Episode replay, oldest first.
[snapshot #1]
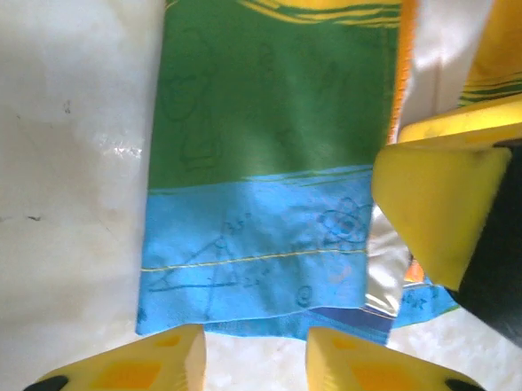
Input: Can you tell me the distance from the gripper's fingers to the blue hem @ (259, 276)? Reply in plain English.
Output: The fingertips are 2.3 cm from the blue hem @ (259, 276).
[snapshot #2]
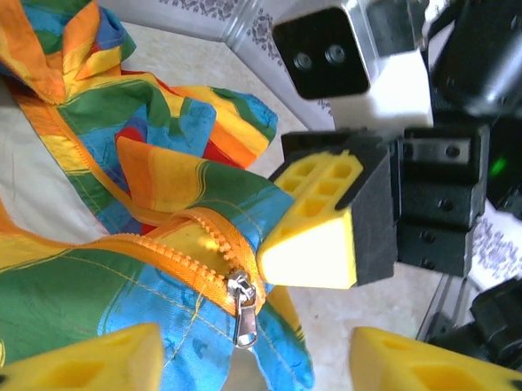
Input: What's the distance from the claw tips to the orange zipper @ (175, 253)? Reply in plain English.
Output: approx 4.7 cm
